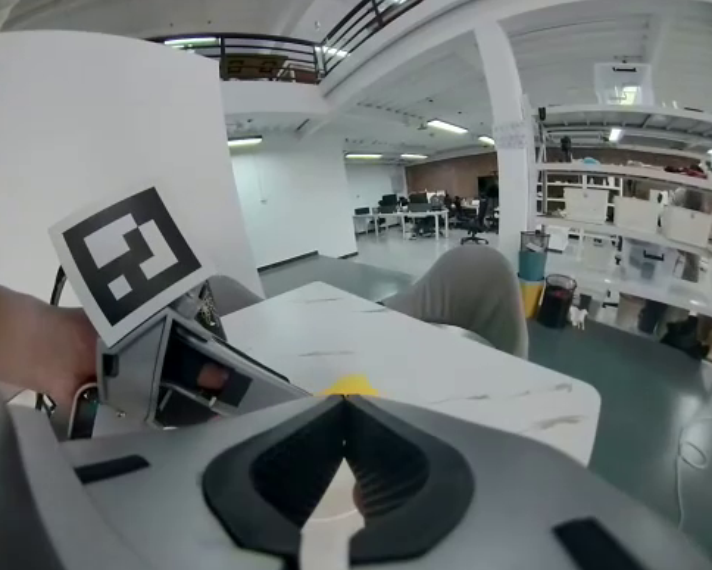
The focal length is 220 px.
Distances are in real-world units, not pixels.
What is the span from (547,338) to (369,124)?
4.626 metres

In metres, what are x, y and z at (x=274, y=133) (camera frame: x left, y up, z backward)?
(1.465, 2.802, -3.488)

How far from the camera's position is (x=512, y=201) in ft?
4.923

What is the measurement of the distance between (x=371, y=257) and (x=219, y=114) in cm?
364.2

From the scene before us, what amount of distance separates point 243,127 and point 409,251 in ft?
12.469

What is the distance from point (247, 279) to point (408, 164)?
618.3cm

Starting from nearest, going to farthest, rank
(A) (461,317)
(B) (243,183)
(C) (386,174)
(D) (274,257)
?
(A) (461,317) < (B) (243,183) < (D) (274,257) < (C) (386,174)

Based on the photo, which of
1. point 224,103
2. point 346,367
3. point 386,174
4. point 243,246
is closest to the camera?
point 346,367

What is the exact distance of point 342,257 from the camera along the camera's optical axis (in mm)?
4832

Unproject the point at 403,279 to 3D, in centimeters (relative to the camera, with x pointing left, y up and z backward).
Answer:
(-65.3, 8.1, -300.7)

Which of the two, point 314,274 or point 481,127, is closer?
point 314,274

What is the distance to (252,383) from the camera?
0.112m

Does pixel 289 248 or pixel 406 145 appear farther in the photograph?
pixel 406 145

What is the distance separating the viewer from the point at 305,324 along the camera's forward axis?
0.458 meters

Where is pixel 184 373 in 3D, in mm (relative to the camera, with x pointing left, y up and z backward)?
(92, -48, -96)

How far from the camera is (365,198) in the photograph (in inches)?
218.52

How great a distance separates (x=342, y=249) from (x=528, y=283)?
380.6 cm

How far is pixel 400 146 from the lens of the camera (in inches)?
204.73

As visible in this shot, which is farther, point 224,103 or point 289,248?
point 289,248

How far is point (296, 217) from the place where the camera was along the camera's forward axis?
4105 millimetres

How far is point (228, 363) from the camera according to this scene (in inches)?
4.11

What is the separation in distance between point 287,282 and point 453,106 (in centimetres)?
420.3

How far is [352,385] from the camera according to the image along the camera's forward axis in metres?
0.220
